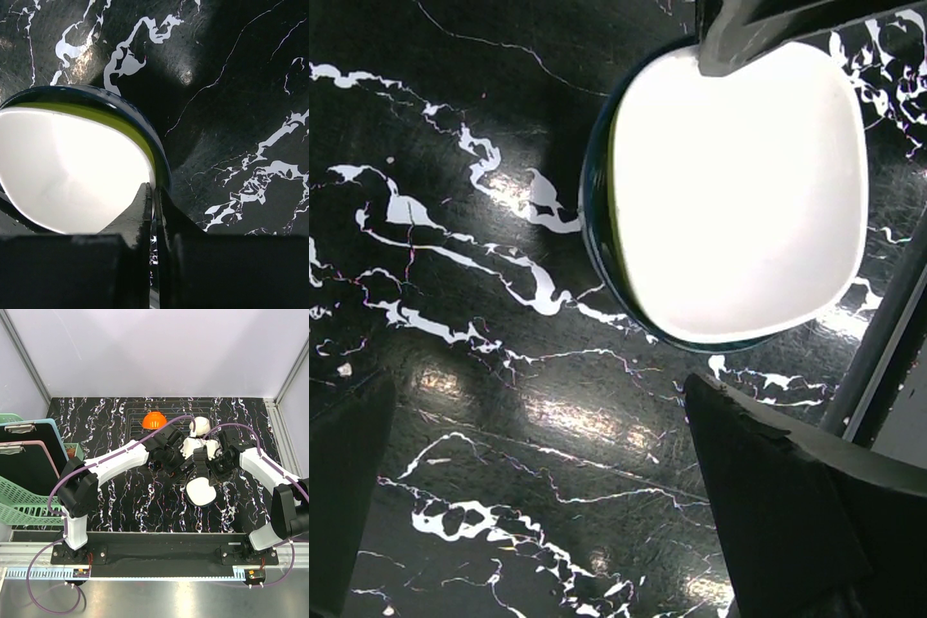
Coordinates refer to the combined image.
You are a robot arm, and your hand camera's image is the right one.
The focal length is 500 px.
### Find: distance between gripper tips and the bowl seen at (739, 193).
10.2cm

